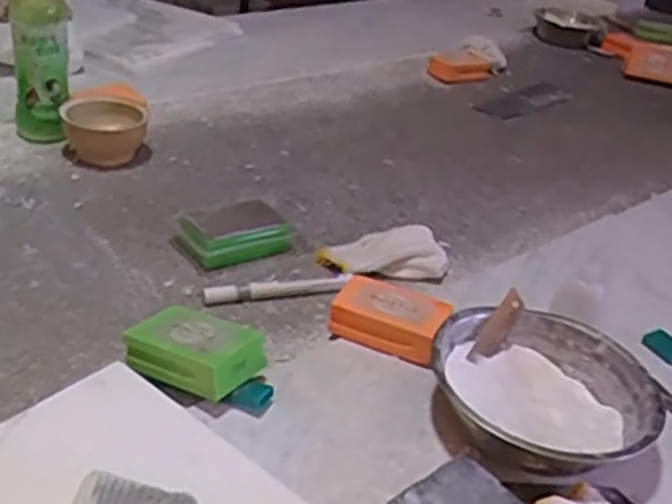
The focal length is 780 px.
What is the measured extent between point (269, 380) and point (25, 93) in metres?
0.503

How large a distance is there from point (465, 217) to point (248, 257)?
0.921 feet

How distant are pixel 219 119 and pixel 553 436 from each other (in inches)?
26.02

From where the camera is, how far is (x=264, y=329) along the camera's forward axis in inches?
26.09

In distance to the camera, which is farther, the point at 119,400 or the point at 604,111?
the point at 604,111

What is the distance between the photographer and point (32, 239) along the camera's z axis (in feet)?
2.410

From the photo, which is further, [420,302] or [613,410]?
[420,302]

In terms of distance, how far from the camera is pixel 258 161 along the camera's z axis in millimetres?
947

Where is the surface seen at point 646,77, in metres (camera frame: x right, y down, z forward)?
(0.574, -0.324, 1.459)

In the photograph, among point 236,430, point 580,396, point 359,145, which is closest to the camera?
point 236,430

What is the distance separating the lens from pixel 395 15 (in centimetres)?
158.3

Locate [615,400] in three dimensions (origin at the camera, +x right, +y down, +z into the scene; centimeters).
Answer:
(21.2, 11.3, 59.7)

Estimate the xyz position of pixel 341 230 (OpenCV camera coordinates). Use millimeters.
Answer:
(5, -23, 828)

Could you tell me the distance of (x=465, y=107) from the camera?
4.036 feet

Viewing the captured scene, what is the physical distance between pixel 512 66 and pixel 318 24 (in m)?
0.365

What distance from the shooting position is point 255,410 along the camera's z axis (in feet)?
1.848

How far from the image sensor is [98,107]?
90.6 cm

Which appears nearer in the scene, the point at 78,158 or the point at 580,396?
the point at 580,396

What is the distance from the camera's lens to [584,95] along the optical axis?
130.4 cm

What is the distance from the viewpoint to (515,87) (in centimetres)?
134.6

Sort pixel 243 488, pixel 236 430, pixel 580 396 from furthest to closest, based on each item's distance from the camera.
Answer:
pixel 580 396 → pixel 236 430 → pixel 243 488

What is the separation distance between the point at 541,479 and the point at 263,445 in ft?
0.636

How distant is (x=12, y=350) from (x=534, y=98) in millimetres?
945
